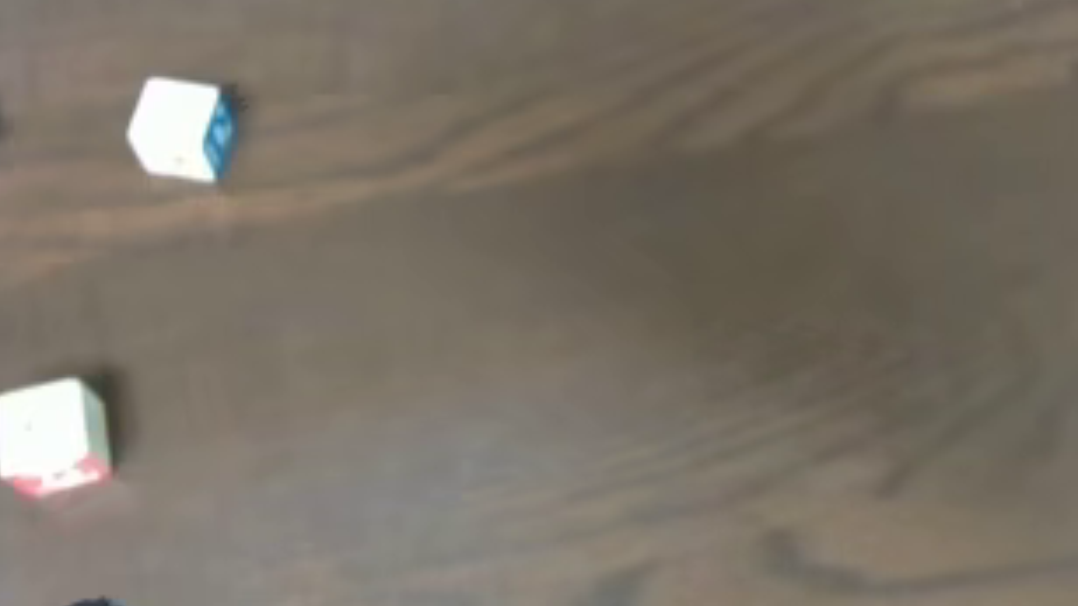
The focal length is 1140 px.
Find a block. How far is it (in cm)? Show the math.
Position in the image: (50, 432)
Edge pixels: (40, 387), (60, 490)
Size in pixels = sqrt((60 - 40)^2 + (490 - 387)^2) = 105 px
Real size ≈ 3.9 cm
Distance from the camera = focal length * real size / size in pixels = 1140 * 3.9 / 105 = 42.3 cm
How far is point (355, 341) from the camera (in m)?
0.472
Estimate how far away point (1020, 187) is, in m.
0.543
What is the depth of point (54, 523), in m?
0.427
